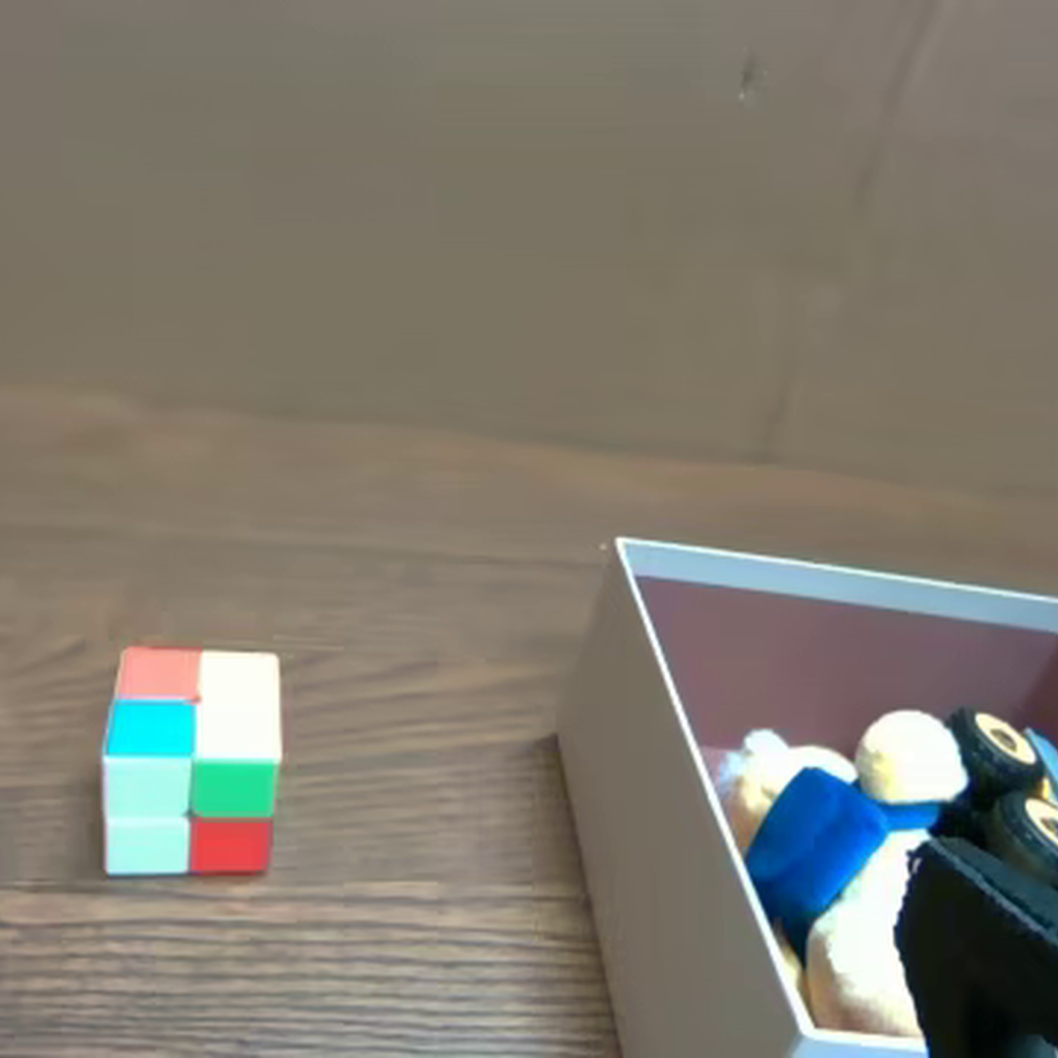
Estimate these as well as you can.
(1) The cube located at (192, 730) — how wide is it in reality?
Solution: 4.8 cm.
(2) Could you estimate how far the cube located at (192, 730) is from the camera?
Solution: 27.7 cm.
